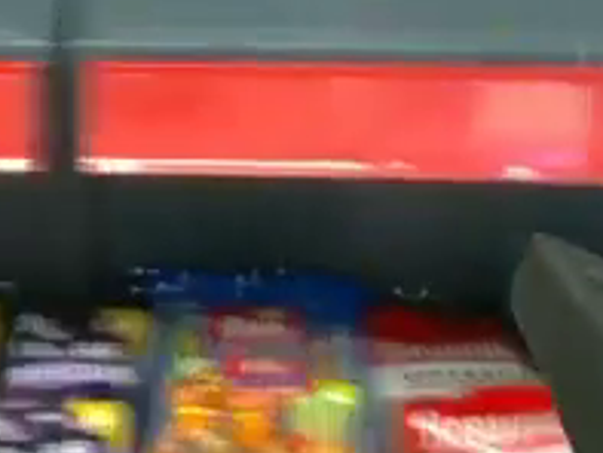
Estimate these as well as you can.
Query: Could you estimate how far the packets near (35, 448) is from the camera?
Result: It's 683 mm away.
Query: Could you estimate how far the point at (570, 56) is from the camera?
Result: It's 382 mm away.
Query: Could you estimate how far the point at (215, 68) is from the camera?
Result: It's 364 mm away.
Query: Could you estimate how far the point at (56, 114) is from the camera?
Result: It's 363 mm away.
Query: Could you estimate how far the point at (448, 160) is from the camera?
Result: It's 385 mm away.
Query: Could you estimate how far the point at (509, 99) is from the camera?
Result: It's 382 mm away.
